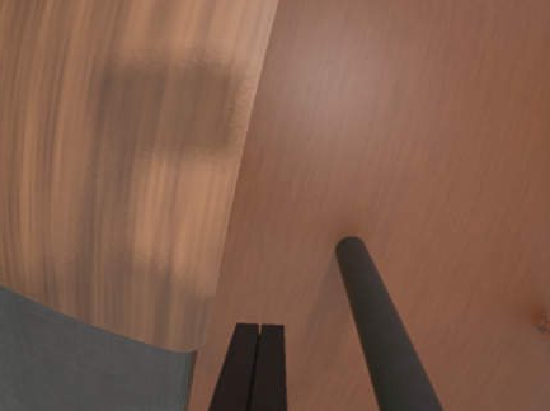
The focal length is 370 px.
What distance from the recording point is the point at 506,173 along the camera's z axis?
94.0cm

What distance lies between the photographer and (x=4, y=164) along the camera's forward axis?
0.119 meters

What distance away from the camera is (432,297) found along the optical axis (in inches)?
42.32

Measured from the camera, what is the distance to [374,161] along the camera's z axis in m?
0.943

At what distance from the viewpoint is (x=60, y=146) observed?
4.58 inches

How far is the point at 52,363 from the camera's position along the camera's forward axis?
152 millimetres

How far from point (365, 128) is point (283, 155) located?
224 millimetres

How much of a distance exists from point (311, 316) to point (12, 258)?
1.045 metres

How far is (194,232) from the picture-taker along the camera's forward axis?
0.124m

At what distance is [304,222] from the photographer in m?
1.003

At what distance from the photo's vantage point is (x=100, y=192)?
0.121 metres

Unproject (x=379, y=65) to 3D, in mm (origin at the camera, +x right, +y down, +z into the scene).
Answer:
(267, -358, 862)

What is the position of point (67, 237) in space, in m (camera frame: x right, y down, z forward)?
(-0.081, 0.015, 0.128)

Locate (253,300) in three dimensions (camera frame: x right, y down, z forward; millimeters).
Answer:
(-67, 288, 1087)
